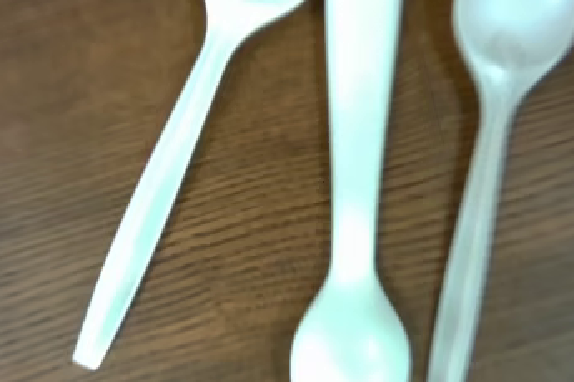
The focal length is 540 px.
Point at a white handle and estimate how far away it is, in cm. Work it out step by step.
Location: (147, 211)
Opposite edges: (83, 366), (221, 37)
Size in the image = sqrt((221 - 83)^2 + (366 - 37)^2) = 357 px
Physical size ≈ 10.2 cm
Depth = focal length * physical size / size in the image = 540 * 10.2 / 357 = 15.4 cm
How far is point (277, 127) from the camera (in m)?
0.16
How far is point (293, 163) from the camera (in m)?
0.16
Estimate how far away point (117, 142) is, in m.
0.15
